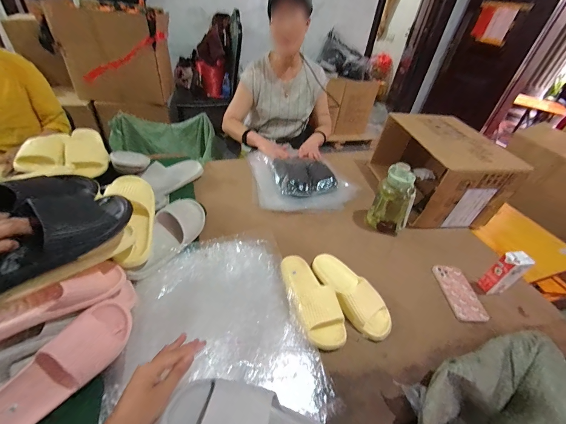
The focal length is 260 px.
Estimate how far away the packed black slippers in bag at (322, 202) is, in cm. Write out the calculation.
Opposite edges: (247, 158), (358, 190)
Actual span parallel to the image plane ≈ 44.4 cm
Apparent span = √((358 - 247)² + (190 - 158)²) = 116 px
Distance = focal length × actual span / apparent span = 260 × 44.4 / 116 = 99.5 cm
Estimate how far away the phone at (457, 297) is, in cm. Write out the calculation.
Opposite edges: (442, 265), (476, 322)
Actual span parallel to the image plane ≈ 17.8 cm
Apparent span = √((476 - 442)² + (322 - 265)²) = 66 px
Distance = focal length × actual span / apparent span = 260 × 17.8 / 66 = 70.1 cm
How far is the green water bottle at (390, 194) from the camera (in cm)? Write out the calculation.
Opposite edges: (407, 164), (379, 232)
Actual span parallel to the image plane ≈ 22.9 cm
Apparent span = √((407 - 379)² + (232 - 164)²) = 74 px
Distance = focal length × actual span / apparent span = 260 × 22.9 / 74 = 80.5 cm
